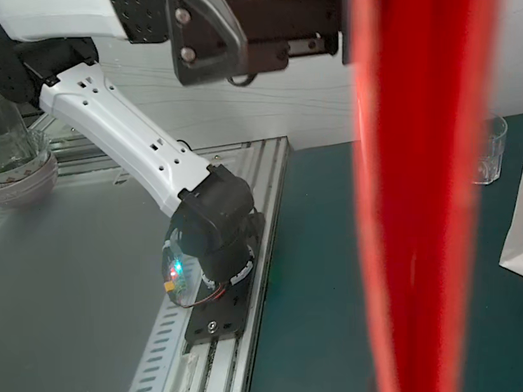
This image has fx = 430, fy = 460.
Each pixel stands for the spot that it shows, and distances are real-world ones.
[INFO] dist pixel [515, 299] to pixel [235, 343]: 350 mm
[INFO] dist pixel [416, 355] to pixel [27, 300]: 746 mm
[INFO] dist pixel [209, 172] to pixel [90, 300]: 256 mm
